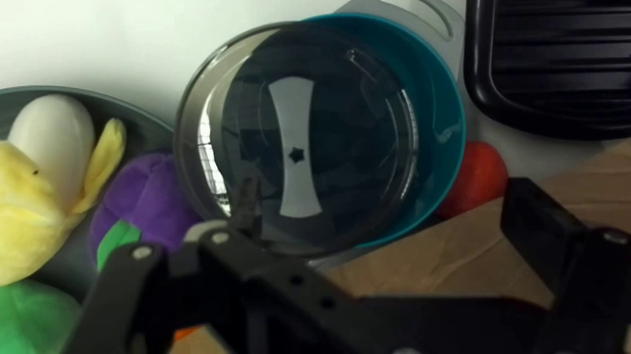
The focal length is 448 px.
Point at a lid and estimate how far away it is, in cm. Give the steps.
Location: (297, 140)
Endpoints: (188, 85), (407, 190)
Size in the image = sqrt((407 - 188)^2 + (190 - 85)^2) = 243 px
Actual size ≈ 11.0 cm
Distance = focal length * actual size / size in the image = 448 * 11.0 / 243 = 20.3 cm
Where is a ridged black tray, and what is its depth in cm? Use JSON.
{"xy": [578, 22], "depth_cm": 27.2}
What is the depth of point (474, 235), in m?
0.209
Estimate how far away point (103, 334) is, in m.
0.083
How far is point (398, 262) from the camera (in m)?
0.213
